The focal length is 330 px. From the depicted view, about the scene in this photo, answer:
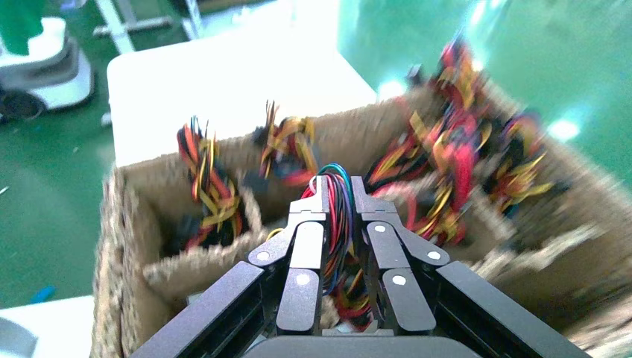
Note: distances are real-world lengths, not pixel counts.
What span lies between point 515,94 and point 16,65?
2512 millimetres

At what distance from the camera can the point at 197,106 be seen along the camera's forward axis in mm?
733

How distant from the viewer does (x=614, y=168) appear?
1391 mm

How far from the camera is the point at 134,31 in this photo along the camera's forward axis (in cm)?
247.6

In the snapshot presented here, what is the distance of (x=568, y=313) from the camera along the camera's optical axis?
12.38 inches

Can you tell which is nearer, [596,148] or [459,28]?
[596,148]

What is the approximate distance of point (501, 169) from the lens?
298mm

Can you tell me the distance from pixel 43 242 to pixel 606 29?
3.379 m

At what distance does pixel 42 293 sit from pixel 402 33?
2279 millimetres

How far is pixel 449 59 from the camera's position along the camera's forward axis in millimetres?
336

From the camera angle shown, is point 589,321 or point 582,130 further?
point 582,130

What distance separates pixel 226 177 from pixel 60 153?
73.15 inches

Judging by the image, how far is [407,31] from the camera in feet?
6.840

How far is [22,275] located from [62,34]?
1213 millimetres

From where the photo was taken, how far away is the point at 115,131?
69.8 cm

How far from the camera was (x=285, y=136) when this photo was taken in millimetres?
288

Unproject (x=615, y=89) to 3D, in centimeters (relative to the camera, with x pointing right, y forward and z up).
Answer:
(159.2, 172.1, 49.5)

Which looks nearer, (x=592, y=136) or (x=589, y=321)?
(x=589, y=321)

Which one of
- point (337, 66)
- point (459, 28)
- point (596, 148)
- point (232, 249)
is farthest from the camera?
point (459, 28)

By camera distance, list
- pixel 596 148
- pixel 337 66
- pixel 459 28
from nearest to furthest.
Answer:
pixel 337 66 < pixel 596 148 < pixel 459 28

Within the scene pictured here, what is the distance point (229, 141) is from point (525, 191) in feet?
0.908

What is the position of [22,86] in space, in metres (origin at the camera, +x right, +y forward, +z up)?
(-1.511, 1.650, 0.493)

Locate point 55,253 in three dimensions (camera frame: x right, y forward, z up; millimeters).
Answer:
(-1084, 1330, -295)
